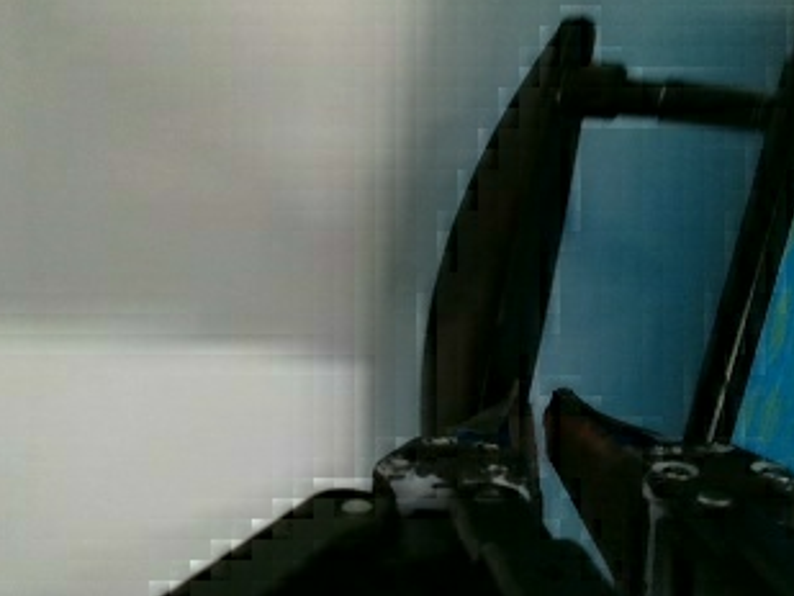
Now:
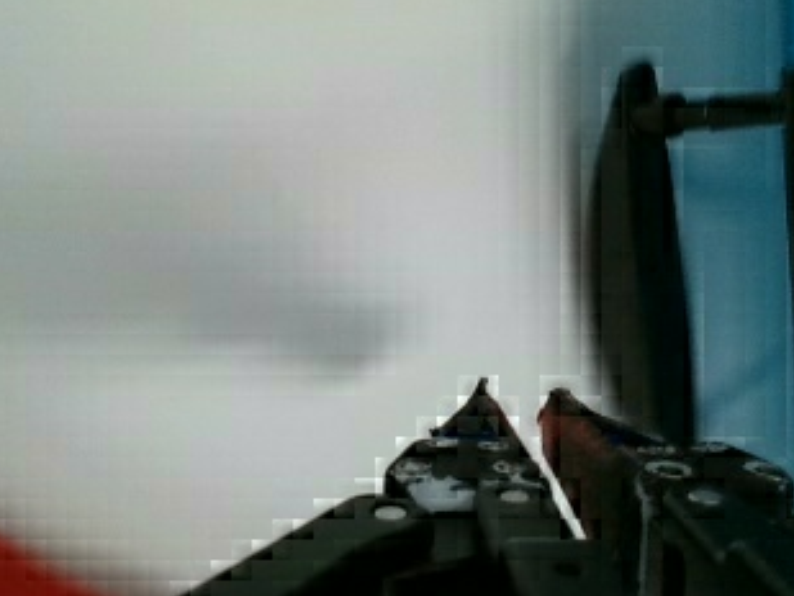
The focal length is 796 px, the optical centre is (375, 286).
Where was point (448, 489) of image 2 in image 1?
on the gripper
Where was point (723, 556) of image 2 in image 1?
on the gripper
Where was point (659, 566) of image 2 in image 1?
on the gripper
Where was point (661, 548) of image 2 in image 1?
on the gripper
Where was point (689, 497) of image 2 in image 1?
on the gripper
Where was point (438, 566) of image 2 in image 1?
on the gripper
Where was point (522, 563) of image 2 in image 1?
on the gripper
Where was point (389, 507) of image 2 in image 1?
on the gripper
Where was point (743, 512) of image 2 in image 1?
on the gripper
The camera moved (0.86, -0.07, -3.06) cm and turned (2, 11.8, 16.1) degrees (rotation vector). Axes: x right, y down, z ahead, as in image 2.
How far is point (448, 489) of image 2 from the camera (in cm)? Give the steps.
Match in image 1: it moves with the camera, so can't triangulate
Estimated depth ≈ 11.5 cm
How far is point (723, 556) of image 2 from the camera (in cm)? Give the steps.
Match in image 1: it moves with the camera, so can't triangulate
Estimated depth ≈ 10.6 cm
